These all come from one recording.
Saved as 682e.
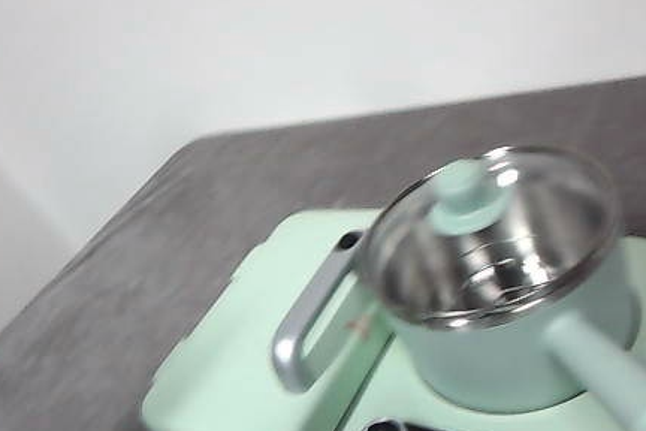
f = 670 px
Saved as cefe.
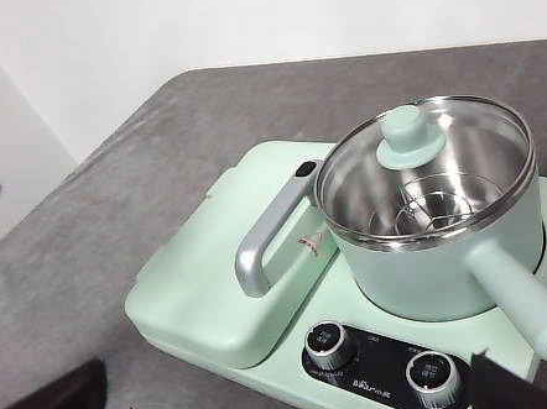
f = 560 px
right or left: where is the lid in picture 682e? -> right
